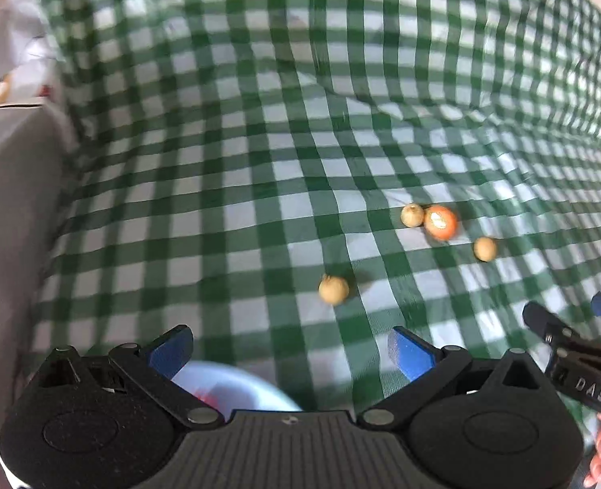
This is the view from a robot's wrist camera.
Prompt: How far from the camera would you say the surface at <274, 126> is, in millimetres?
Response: 393 millimetres.

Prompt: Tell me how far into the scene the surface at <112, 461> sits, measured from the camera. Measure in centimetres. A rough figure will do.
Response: 3 centimetres.

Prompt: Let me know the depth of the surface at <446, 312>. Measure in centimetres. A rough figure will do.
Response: 26 centimetres.

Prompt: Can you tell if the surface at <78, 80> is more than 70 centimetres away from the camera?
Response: No.

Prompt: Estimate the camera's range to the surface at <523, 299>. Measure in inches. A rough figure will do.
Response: 11 inches.

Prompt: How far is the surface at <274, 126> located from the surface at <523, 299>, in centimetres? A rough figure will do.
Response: 39 centimetres.

